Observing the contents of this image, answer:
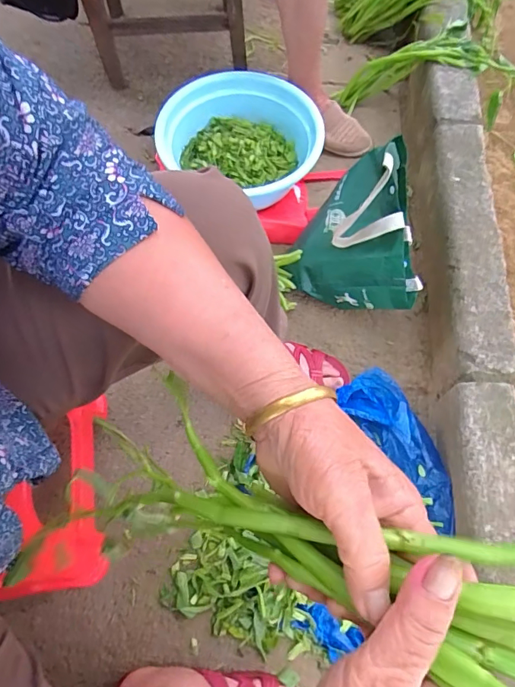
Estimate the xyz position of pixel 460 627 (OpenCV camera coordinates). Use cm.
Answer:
(9.3, 13.0, 20.3)

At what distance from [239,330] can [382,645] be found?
6.48 inches

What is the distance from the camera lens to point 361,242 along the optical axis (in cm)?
70.1

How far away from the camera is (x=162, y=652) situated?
0.612 meters

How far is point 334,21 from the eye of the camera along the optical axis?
1130 mm

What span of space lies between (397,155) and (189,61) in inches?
27.34

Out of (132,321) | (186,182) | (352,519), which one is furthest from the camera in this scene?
(186,182)

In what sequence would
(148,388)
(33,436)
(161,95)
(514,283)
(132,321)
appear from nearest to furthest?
1. (132,321)
2. (33,436)
3. (148,388)
4. (514,283)
5. (161,95)

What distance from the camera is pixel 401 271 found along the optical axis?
2.243ft

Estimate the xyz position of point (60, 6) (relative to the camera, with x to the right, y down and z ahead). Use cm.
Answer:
(-35.7, -61.0, 80.0)

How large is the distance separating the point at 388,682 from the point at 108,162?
0.980ft

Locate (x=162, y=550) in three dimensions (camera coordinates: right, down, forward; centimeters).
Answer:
(-14.2, 31.0, 66.2)

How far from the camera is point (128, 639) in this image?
619mm

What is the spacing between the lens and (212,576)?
64.4 centimetres

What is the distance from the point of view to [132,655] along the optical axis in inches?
24.07

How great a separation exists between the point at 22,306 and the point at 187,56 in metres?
1.002

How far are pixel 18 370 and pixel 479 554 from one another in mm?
337

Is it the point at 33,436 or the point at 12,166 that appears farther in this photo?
the point at 33,436

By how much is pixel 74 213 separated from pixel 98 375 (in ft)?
0.526

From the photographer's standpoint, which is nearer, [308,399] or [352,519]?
[352,519]

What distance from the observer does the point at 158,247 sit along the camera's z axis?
26.1cm

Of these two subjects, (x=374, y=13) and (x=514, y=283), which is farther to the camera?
(x=374, y=13)

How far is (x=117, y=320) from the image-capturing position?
0.946 ft
